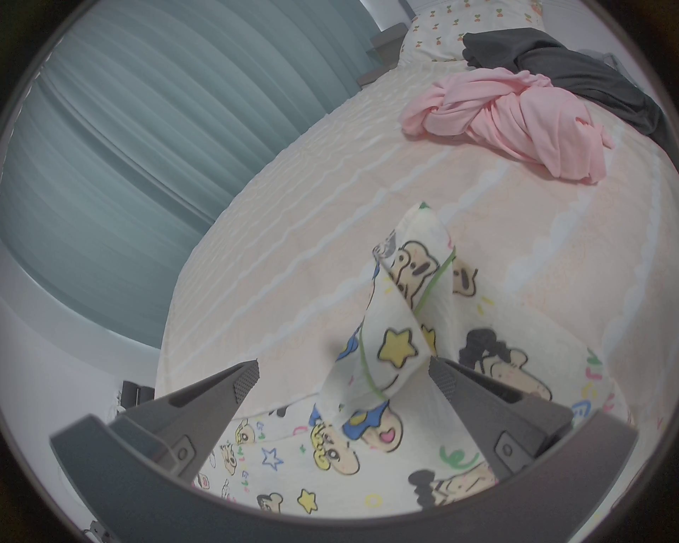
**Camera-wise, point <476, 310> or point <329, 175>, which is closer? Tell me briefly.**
Depth-wise, of point <476, 310> and point <329, 175>, the nearer is point <476, 310>.

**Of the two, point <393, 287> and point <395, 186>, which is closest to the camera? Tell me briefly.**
Between point <393, 287> and point <395, 186>, the one that comes first in depth is point <393, 287>.

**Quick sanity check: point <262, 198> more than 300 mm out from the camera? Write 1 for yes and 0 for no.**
1

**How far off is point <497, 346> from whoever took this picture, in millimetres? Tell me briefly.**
The distance between the lens and point <497, 346> is 76 mm.

